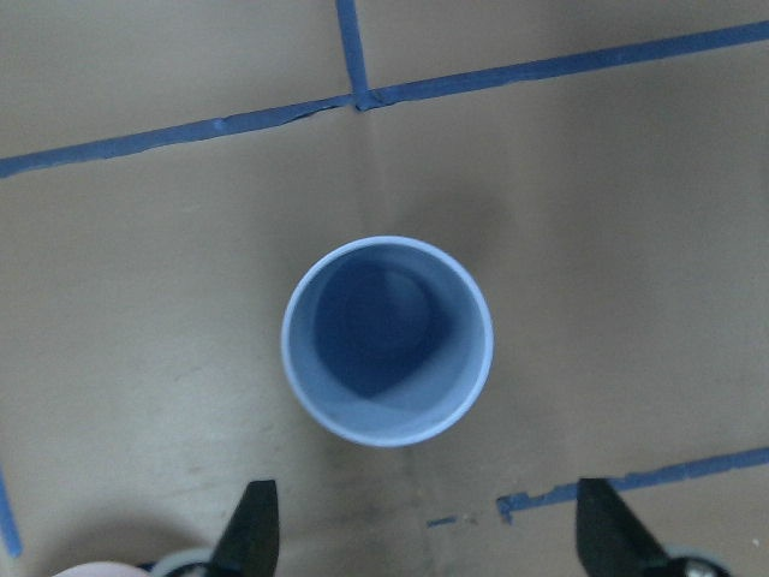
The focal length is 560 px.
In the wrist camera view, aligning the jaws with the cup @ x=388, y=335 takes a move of 12 millimeters to the left and 17 millimeters up.
